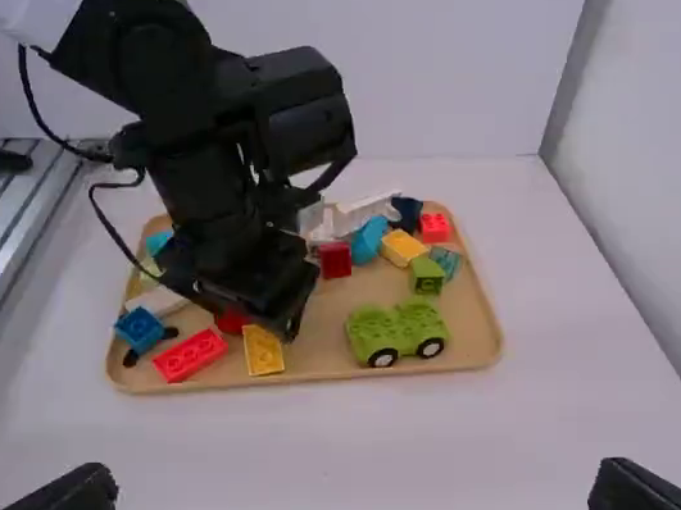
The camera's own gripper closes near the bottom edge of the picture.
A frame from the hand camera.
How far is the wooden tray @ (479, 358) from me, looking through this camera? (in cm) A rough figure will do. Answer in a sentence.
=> Relative to the camera, the wooden tray @ (479, 358) sits at a depth of 49 cm.
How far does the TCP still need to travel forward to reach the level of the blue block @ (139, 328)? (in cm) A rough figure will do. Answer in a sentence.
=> The remaining forward travel before the fingers are even with the blue block @ (139, 328) is 34 cm.
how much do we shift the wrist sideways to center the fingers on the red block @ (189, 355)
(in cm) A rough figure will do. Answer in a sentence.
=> The left/right gap between the gripper fingers and the red block @ (189, 355) measures 15 cm left.
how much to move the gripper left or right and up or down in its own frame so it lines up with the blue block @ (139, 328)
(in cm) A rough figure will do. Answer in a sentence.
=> To center the blue block @ (139, 328) on the tool axis, the gripper moves 20 cm left and 15 cm down.
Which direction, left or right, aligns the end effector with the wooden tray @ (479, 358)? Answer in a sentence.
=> The wooden tray @ (479, 358) lies to the gripper's right.
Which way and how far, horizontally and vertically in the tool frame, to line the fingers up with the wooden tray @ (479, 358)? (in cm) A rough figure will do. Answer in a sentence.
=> The sideways and vertical offset from the gripper's axis to the wooden tray @ (479, 358) is 12 cm right and 19 cm down.
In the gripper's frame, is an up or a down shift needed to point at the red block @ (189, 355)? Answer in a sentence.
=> In the gripper's frame, pointing straight at the red block @ (189, 355) requires the gripper to move down.
